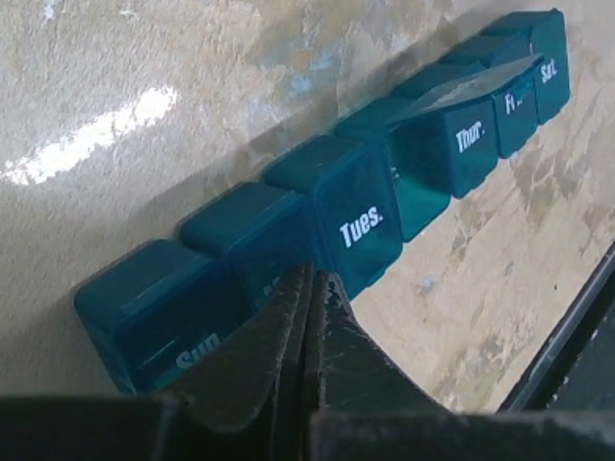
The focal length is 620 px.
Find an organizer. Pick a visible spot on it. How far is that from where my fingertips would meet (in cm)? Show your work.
Where the fingertips would meet: at (312, 282), depth: about 14.8 cm
Organizer: at (342, 172), depth: about 15.8 cm
Ahead = object depth - fingertip depth = 15.8 - 14.8 = 1.0 cm
Right of the fingertips: about 0.7 cm
Down from the fingertips: about -2.7 cm
Straight-line distance = sqrt(ahead^2 + right^2 + down^2) = sqrt(1.0^2 + 0.7^2 + (-2.7)^2) = 3.0 cm
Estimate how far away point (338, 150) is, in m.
0.17
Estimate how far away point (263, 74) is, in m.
0.16
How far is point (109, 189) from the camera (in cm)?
13.7
